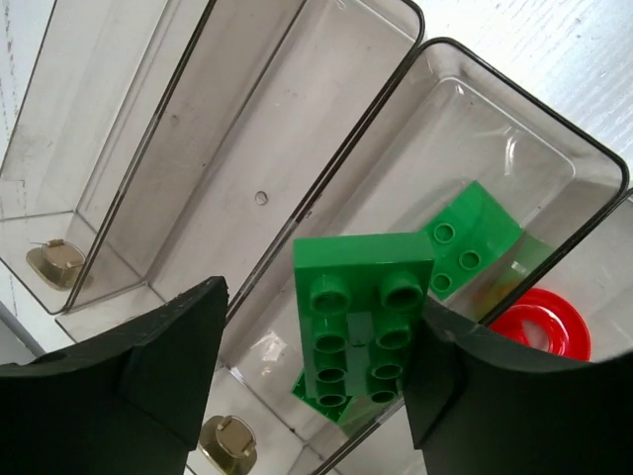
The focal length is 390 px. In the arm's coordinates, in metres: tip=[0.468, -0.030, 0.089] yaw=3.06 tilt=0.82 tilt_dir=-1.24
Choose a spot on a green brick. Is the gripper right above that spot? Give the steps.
Green brick: at (361, 317)
Where the gripper would land: (357, 255)
Error right in the picture ≈ 0.036 m
Error up in the picture ≈ 0.006 m, ignoring height (the point only appears below the landing spot because of the viewpoint)
Picture right, in the arm's axes = (cos(yaw), sin(yaw)) = (cos(3.06), sin(3.06)) = (-0.997, 0.082)
Picture up, in the arm's axes = (-sin(yaw), cos(yaw)) = (-0.082, -0.997)
Move = error right × picture right + error up × picture up = 0.036 × (-0.997, 0.082) + 0.006 × (-0.082, -0.997) = (-0.036, -0.003) m
New position = tip + move = (0.468, -0.030) + (-0.036, -0.003) = (0.432, -0.033) m
Length of the move = √((-0.036)² + (-0.003)²) = 0.036 m
Lined up (within 0.02 m)? 0.036 ≥ 0.02, so no
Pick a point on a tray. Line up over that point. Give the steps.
Tray: at (435, 45)
Where the gripper would land: (357, 255)
Error right in the picture ≈ 0.045 m
Error up in the picture ≈ 0.083 m
Picture right, in the arm's axes = (cos(yaw), sin(yaw)) = (cos(3.06), sin(3.06)) = (-0.997, 0.082)
Picture up, in the arm's axes = (-sin(yaw), cos(yaw)) = (-0.082, -0.997)
Move = error right × picture right + error up × picture up = 0.045 × (-0.997, 0.082) + 0.083 × (-0.082, -0.997) = (-0.052, -0.079) m
New position = tip + move = (0.468, -0.030) + (-0.052, -0.079) = (0.416, -0.109) m
Length of the move = √((-0.052)² + (-0.079)²) = 0.095 m
Lined up before moving (within 0.02 m)? 0.095 ≥ 0.02, so no
